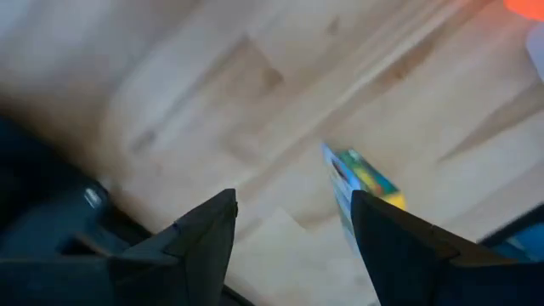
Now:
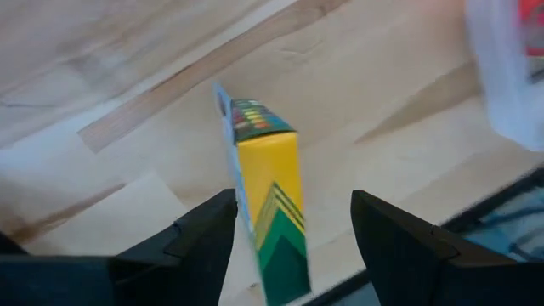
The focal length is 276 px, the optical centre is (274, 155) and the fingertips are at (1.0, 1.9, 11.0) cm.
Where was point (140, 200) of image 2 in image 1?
[274, 230]
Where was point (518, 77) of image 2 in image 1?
out of view
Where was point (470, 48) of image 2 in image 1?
[535, 71]
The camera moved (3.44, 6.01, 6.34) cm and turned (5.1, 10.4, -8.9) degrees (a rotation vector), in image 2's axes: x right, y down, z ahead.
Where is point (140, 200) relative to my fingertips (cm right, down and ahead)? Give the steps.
Same point in image 1: (274, 230)
Lens distortion: small
Without the rotation = (274, 230) rotated by (-5.1, -10.4, 8.9) degrees = (208, 254)
Shift in x = 208 - 140 = 68 px
Pixels from centre = 208 - 274 = -66 px
Depth = (focal length · move right - pixels from centre · move ahead) / shift = (276 · 3.44 - (-66) · 6.34) / 68 = (949.44 - (-418.44)) / 68 = 1367.88 / 68 = 20.1 cm
Right of the camera = (x - centre x) · depth / focal length = (140 - 274) · 20.1 / 276 = -9.8 cm
Down from the camera = (y - centre y) · depth / focal length = (200 - 155) · 20.1 / 276 = 3.3 cm
From the fingertips = (right, down, depth) - fingertips = (-9.8, 3.3, 20.1) - (1.0, 1.9, 11.0) = (-10.8, 1.4, 9.1) cm
Is that point where the fingertips would close? no
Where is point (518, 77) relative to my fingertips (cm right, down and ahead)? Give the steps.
Same point in image 1: out of view, so can't triangulate
Depth ≈ 18.4 cm
Right of the camera ≈ 16.5 cm
Down from the camera ≈ -5.3 cm
From the fingertips = (right, down, depth) - fingertips = (16.5, -5.3, 18.4) - (1.0, 1.9, 11.0) = (15.5, -7.2, 7.4) cm
Is that point where the fingertips would close? no
